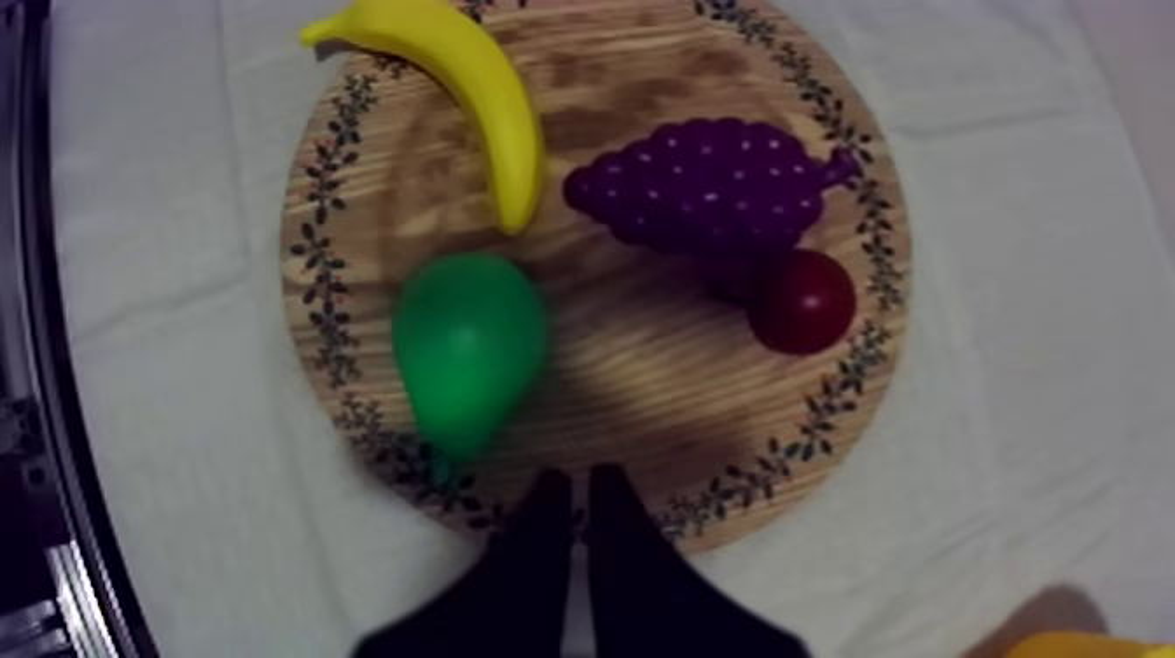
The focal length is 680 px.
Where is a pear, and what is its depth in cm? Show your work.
Position in the image: (467, 347)
Edges: (443, 258), (500, 427)
Apparent size = sqrt((500 - 443)^2 + (427 - 258)^2) = 178 px
Physical size: about 6.8 cm
Distance = focal length * physical size / apparent size = 680 * 6.8 / 178 = 26.0 cm
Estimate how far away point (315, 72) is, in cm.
30.0
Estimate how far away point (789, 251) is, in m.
0.28
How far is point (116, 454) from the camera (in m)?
0.27
